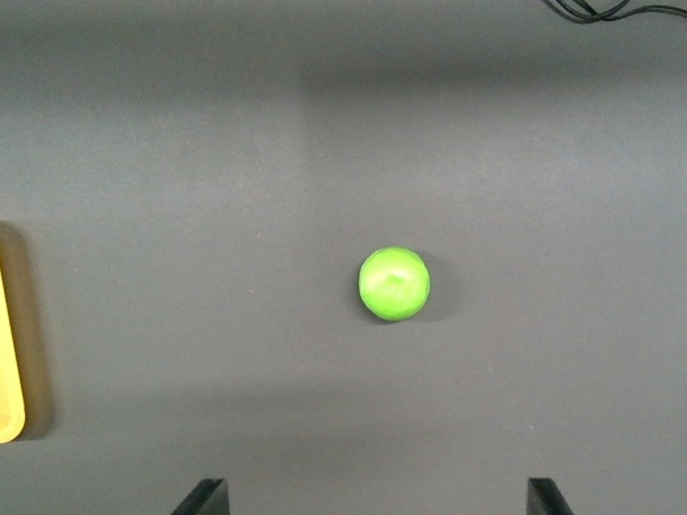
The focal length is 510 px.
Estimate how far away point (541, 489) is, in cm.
14.0
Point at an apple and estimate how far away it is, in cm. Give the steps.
Position in the image: (393, 284)
Opposite edges: (394, 247), (394, 321)
Span in pixels = 321 - 247 = 74 px
True span ~ 7.7 cm
Distance = focal length * true span / span in pixels = 510 * 7.7 / 74 = 53.1 cm
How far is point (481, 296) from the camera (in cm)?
58.9
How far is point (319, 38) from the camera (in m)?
0.550
